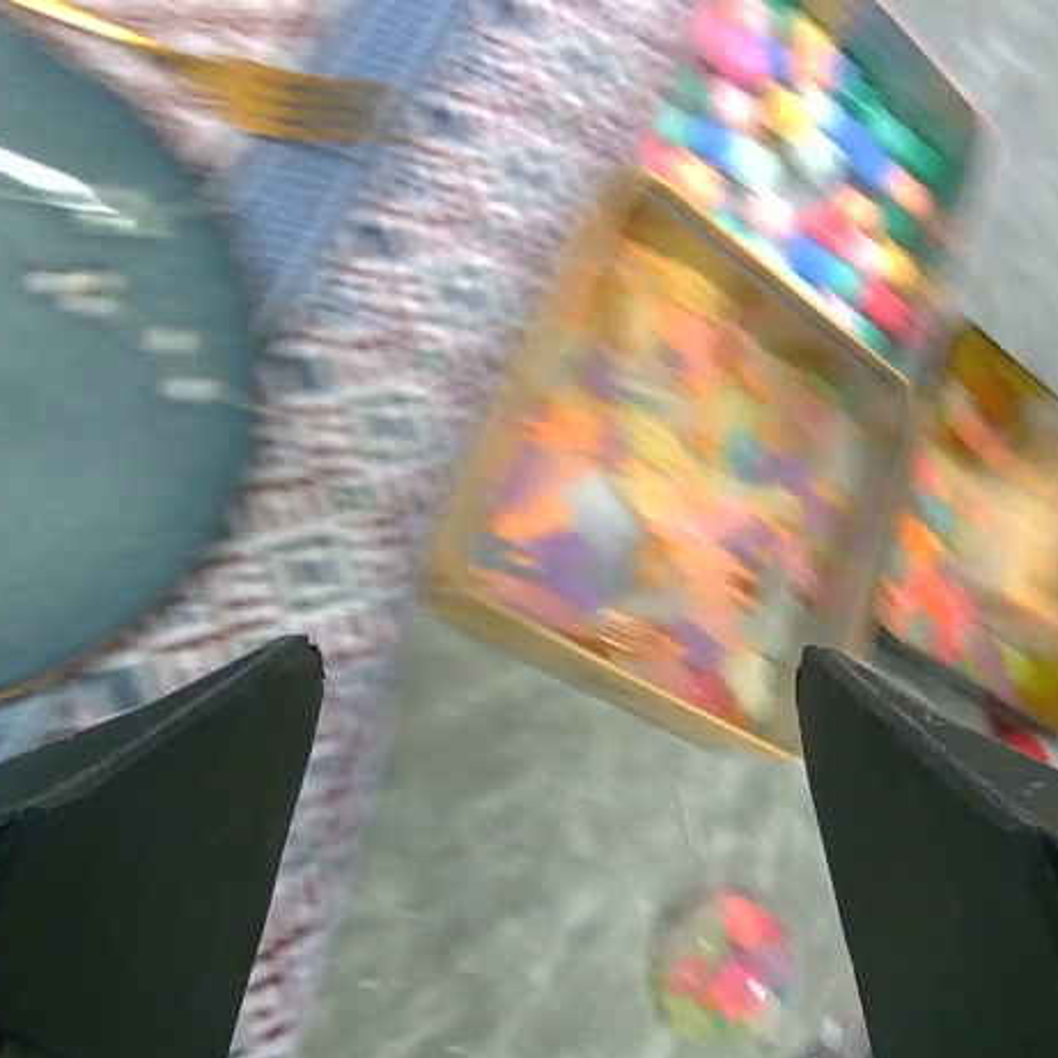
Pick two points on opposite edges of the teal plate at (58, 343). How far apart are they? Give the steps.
Real size ≈ 18.4 cm
Edges: (60, 63), (60, 671)
Size in the image = 671 - 63 = 608 px
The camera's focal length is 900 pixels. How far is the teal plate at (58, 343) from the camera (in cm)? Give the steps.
Distance = focal length * real size / size in the image = 900 * 18.4 / 608 = 27.2 cm
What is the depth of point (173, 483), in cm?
28.3
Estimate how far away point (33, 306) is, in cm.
27.5
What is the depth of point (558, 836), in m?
0.363
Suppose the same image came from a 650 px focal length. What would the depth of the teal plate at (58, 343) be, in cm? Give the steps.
Distance = focal length * real size / size in the image = 650 * 18.4 / 608 = 19.7 cm
